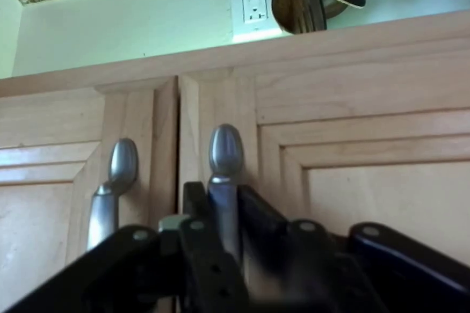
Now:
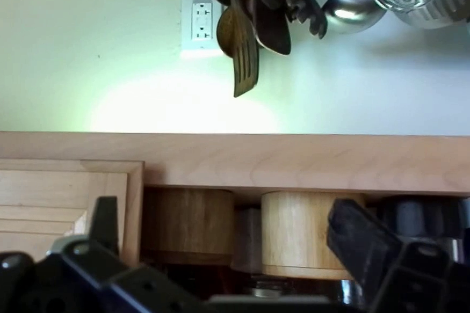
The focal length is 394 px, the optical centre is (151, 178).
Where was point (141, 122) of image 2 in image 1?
hidden
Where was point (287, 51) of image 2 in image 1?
[361, 3]
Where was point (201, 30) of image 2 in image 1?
[254, 11]
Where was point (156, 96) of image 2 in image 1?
hidden
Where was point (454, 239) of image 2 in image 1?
out of view
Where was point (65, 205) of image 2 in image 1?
[75, 139]
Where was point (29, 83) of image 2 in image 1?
hidden
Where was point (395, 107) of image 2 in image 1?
out of view
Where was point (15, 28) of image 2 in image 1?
[60, 39]
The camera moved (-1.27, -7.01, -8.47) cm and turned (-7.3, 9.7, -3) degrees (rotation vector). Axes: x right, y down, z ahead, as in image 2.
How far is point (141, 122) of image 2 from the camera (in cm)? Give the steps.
Match in image 1: hidden, so can't triangulate
Depth by eye ≈ 64.3 cm
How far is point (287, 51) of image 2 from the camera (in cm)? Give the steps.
Match in image 1: (361, 3)
Lens distortion: small
With the camera's turn undone = (361, 3) rotated by (7.3, -9.7, 3) degrees = (302, -35)
Disparity in y = -35 − 51 = -86 px
Pixels from centre = -35 − 178 = -213 px
Depth = (focal length × move down − pixels from centre × move ahead) / disparity = (394 × (-7.01) − (-213) × (-8.47)) / (-86) = (-2761.94 − 1804.11) / (-86) = -4566.05 / (-86) = 53.1 cm
